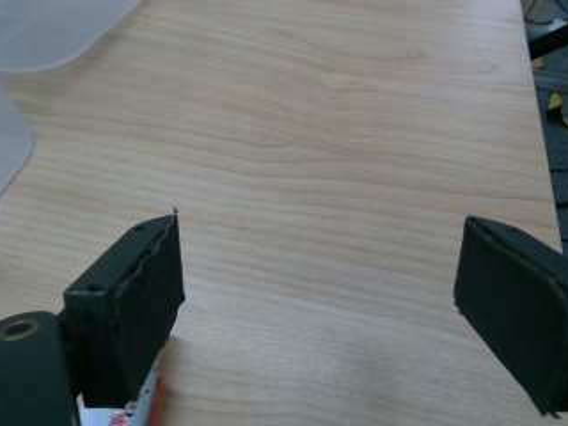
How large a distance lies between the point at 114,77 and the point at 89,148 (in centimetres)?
5.5

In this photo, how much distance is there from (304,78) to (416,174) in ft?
0.29

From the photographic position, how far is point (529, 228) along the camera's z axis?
0.17 metres

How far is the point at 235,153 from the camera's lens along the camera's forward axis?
0.639 ft

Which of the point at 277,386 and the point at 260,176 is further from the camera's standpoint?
the point at 260,176

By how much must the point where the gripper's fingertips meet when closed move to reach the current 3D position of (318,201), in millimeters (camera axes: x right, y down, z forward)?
(7, -12, 67)

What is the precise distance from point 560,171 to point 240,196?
3.764 feet

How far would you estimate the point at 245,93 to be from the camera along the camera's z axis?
0.22 m

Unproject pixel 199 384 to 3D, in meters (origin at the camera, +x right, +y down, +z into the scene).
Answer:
(-0.030, 0.061, 0.138)

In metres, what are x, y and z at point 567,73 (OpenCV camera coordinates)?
(0.916, -0.451, 1.235)

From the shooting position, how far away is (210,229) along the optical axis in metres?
0.17

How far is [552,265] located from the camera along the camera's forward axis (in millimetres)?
69

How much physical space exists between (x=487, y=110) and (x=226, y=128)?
5.66 inches

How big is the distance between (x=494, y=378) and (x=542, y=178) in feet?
0.34

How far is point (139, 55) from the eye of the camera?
0.23m

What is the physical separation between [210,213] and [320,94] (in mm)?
96

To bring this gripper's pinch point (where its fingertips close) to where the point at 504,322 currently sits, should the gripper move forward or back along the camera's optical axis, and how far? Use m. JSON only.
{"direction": "back", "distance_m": 0.034}

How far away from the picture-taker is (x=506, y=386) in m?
0.14

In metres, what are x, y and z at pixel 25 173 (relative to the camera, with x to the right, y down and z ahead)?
(-0.126, -0.019, 0.187)

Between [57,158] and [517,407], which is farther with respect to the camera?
[57,158]

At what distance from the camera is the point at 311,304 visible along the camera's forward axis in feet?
0.51

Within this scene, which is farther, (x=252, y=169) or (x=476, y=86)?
(x=476, y=86)

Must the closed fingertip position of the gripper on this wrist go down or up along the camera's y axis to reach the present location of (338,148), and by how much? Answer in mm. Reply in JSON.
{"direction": "up", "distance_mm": 39}

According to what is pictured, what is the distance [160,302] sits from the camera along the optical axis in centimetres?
8.3

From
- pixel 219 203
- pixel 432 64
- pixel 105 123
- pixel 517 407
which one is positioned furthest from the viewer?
pixel 432 64

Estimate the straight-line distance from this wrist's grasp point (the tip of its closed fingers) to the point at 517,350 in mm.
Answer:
56

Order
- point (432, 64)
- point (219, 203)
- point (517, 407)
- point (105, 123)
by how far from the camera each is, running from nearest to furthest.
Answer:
1. point (517, 407)
2. point (219, 203)
3. point (105, 123)
4. point (432, 64)
